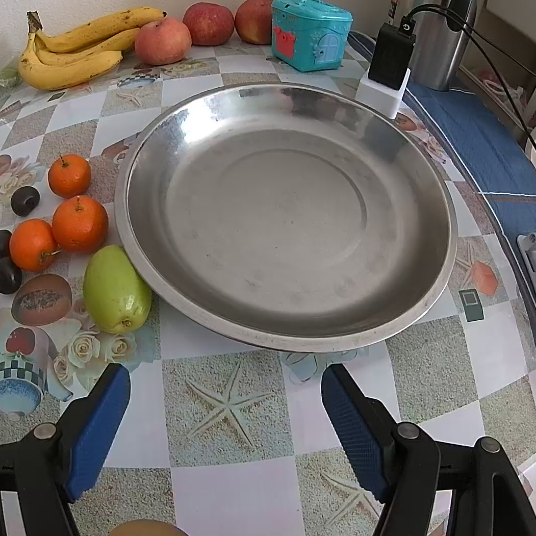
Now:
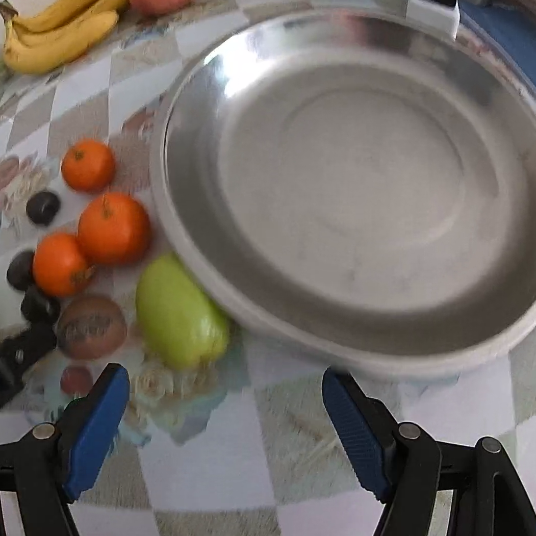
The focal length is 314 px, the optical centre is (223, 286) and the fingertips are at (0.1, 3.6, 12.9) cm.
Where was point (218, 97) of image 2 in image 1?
[178, 143]
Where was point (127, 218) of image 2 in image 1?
[93, 215]
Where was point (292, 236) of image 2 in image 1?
[213, 252]
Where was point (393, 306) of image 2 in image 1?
[284, 310]
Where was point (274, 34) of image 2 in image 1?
[233, 100]
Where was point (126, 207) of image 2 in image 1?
[93, 207]
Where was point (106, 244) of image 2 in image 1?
[72, 232]
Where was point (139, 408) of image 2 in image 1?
[68, 368]
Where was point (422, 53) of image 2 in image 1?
[351, 127]
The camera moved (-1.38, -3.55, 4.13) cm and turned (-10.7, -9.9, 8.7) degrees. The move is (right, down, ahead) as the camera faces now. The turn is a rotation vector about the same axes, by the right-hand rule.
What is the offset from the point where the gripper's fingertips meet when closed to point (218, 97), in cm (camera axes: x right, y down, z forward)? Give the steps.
In image 1: (178, 143)
Lens distortion: too large to triangulate
Depth by eye ≈ 17.0 cm
Right of the camera ≈ -0.3 cm
Down from the camera ≈ -11.8 cm
Offset = (right, down, depth) − fingertips = (-0.3, -11.8, 17.0) − (0.1, 3.6, 12.9) = (-0.4, -15.4, 4.1) cm
Between the fingers? no
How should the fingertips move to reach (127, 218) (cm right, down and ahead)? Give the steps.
In image 1: (93, 215)
Lens distortion: large, but it has little effect on this depth
Corrected for the turn = (93, 215) rotated by (10.7, 9.9, -8.7) degrees = (134, 173)
Parallax in y = 173 − 218 = -45 px
Pixels from centre = 173 − 286 = -113 px
Depth = (focal length × move down − pixels from centre × move ahead) / parallax = (314 × (-3.55) − (-113) × 4.13) / (-45) = (-1114.7 − (-466.69)) / (-45) = -648.01 / (-45) = 14.4 cm
Right of the camera ≈ -4.6 cm
Down from the camera ≈ -3.3 cm
Offset = (right, down, depth) − fingertips = (-4.6, -3.3, 14.4) − (0.1, 3.6, 12.9) = (-4.7, -6.9, 1.5) cm
Between the fingers? no
